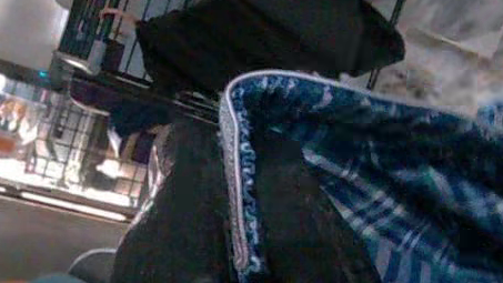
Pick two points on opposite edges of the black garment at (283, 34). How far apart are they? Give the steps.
Actual size ≈ 40.5 cm
Edge pixels: (143, 52), (387, 21)
Size in pixels = √((387 - 143)² + (52 - 21)²) = 246 px
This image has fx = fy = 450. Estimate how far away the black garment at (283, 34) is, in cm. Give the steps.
Distance from the camera = focal length × actual size / size in pixels = 450 × 40.5 / 246 = 74.1 cm
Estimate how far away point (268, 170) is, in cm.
6.9
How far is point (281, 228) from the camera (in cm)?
6.1
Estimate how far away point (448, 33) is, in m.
1.076
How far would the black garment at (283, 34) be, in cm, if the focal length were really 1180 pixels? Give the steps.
Distance from the camera = focal length × actual size / size in pixels = 1180 × 40.5 / 246 = 194.3 cm
